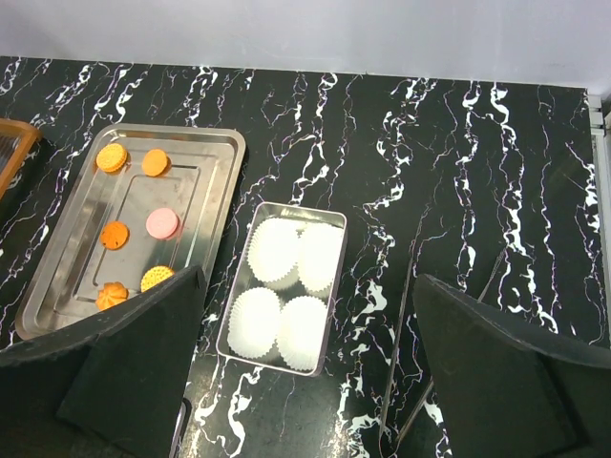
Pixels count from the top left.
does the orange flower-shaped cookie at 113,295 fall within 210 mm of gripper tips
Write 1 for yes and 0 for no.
0
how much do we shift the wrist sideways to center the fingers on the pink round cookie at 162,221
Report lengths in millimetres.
207 left
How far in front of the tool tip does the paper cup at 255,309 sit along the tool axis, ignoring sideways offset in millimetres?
135
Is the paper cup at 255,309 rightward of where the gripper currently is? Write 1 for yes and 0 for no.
0
